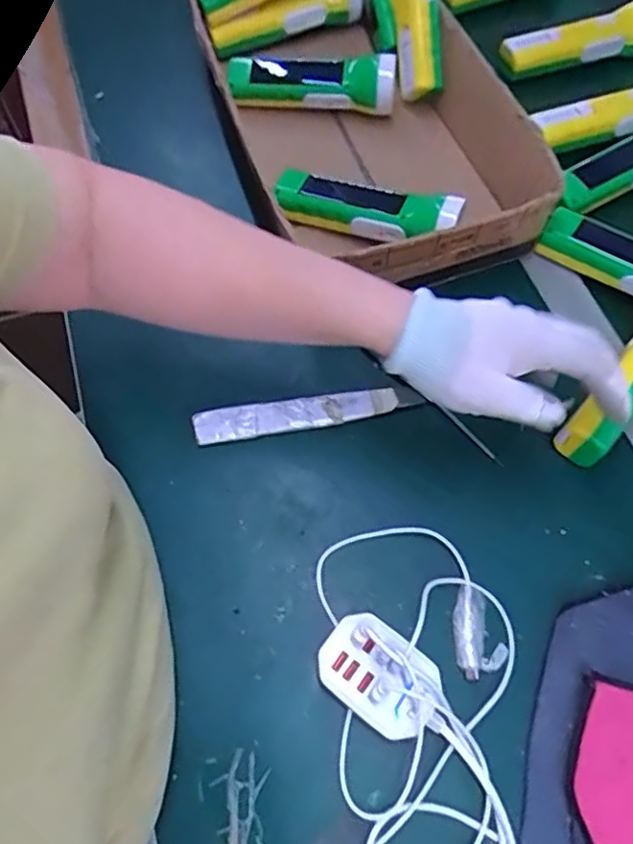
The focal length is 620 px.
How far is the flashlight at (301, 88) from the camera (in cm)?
62.5
